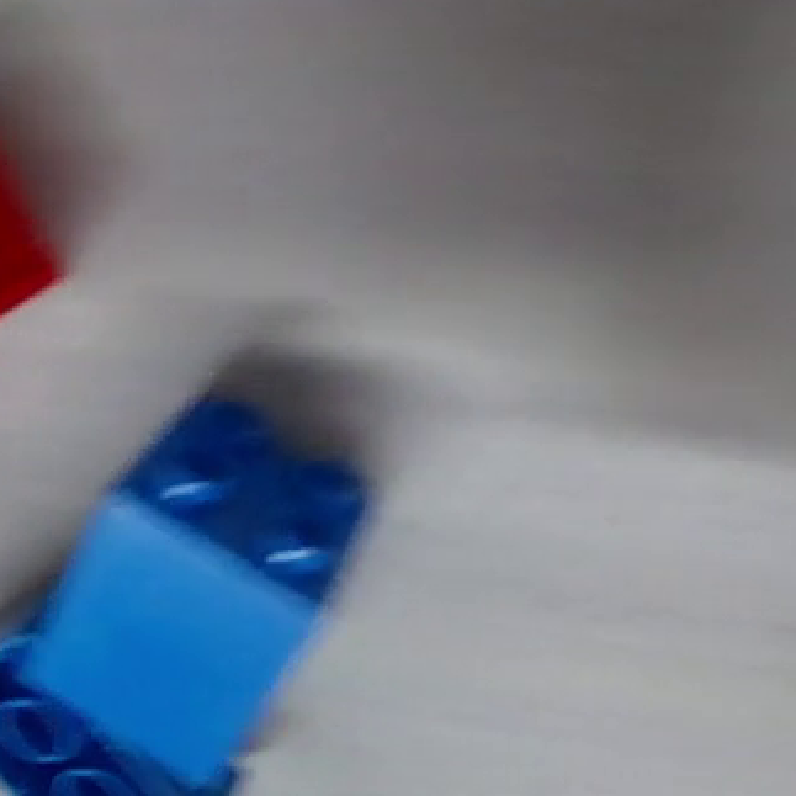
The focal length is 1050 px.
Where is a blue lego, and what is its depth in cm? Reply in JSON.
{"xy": [203, 570], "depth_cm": 12.7}
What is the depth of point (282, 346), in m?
0.146
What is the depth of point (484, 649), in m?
0.159
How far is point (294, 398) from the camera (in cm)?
14.9
